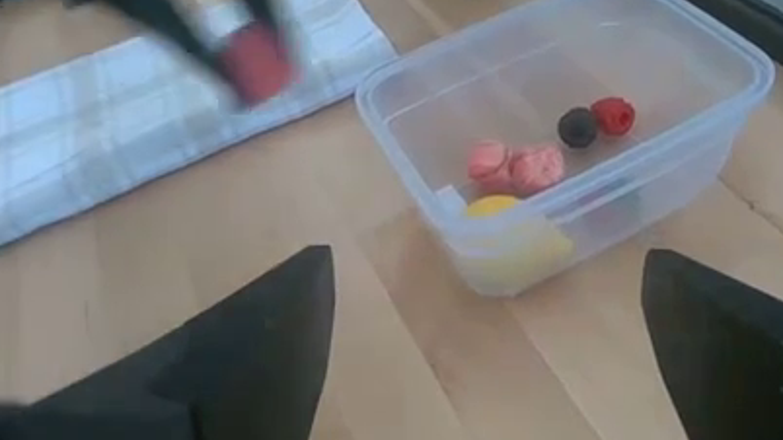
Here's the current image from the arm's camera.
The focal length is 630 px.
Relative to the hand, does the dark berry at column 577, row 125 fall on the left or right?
right
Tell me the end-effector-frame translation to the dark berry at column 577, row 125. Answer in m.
0.073 right / 0.044 down / 0.272 forward
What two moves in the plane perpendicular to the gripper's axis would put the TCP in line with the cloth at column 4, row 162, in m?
0.307 left / 0.079 down
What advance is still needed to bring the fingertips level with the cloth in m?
0.307
